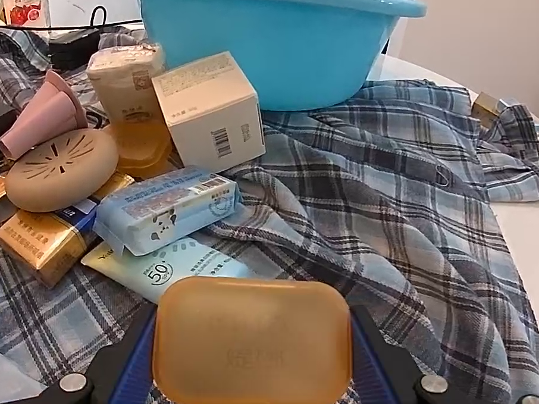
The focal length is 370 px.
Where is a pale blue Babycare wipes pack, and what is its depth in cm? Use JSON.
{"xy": [166, 208], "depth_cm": 18.8}
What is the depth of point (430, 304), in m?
0.188
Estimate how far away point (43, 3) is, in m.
0.435
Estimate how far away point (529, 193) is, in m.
0.265
